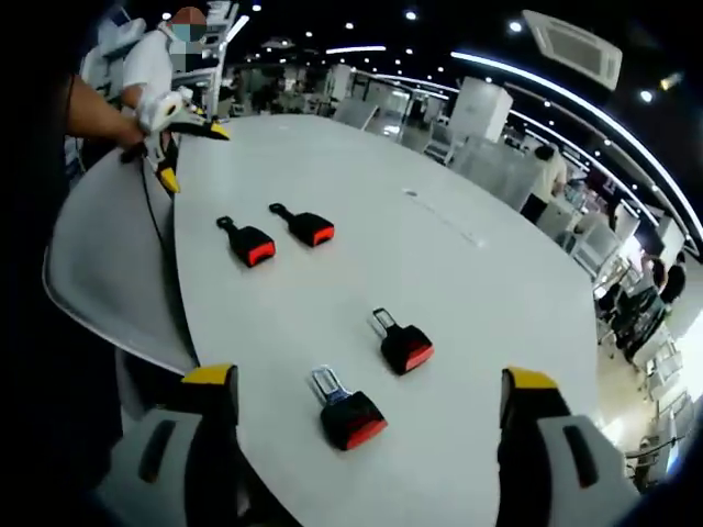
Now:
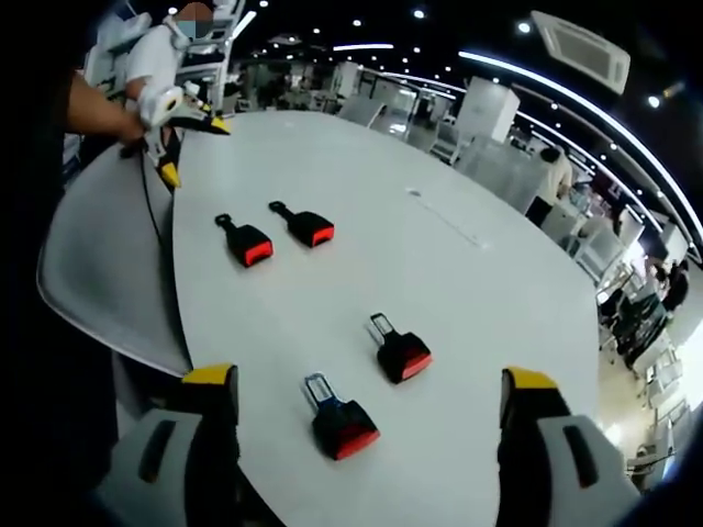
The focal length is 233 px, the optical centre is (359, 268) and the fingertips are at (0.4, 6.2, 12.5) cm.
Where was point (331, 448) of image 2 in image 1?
[339, 439]
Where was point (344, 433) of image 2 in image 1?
[351, 424]
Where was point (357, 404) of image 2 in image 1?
[364, 395]
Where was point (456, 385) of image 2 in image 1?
[457, 377]
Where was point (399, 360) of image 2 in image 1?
[402, 352]
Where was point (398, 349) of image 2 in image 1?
[400, 342]
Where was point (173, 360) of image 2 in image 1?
[178, 358]
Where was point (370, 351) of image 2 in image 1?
[374, 345]
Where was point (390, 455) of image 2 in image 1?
[397, 445]
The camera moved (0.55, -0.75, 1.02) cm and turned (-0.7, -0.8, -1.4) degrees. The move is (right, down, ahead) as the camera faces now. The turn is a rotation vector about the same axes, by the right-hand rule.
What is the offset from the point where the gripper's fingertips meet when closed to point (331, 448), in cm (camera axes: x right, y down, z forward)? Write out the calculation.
Match in image 1: (339, 439)
Lens distortion: too large to triangulate
Depth by eye ≈ 15.5 cm
Right of the camera ≈ -2.4 cm
Down from the camera ≈ 15.4 cm
Offset = (right, down, depth) - fingertips = (-2.4, 15.4, 15.5) - (0.4, 6.2, 12.5) = (-2.8, 9.2, 3.0) cm
Between the fingers? no
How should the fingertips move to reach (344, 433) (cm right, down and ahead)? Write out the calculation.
Match in image 1: (351, 424)
Lens distortion: too large to triangulate
Depth by eye ≈ 15.9 cm
Right of the camera ≈ -1.2 cm
Down from the camera ≈ 13.7 cm
Offset = (right, down, depth) - fingertips = (-1.2, 13.7, 15.9) - (0.4, 6.2, 12.5) = (-1.6, 7.5, 3.4) cm
Between the fingers? no
